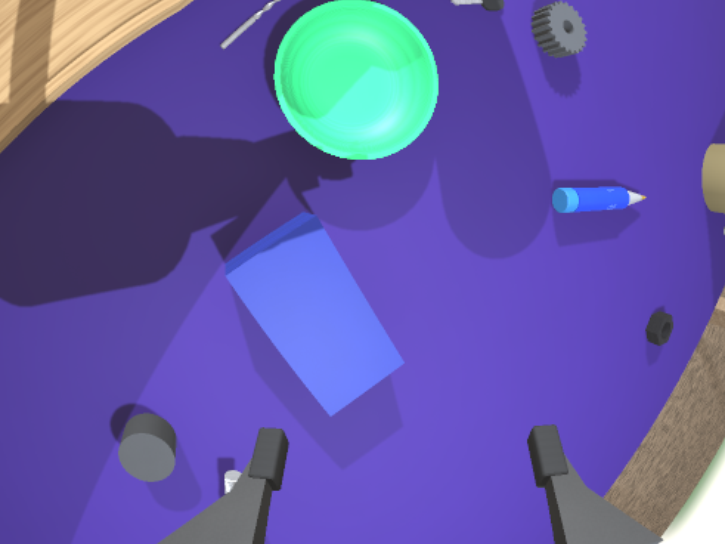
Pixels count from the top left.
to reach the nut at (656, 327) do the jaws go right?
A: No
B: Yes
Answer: B
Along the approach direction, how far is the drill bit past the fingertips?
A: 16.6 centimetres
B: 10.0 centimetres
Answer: A
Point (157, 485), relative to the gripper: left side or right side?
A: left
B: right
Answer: A
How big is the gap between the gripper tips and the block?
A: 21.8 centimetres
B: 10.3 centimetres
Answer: B
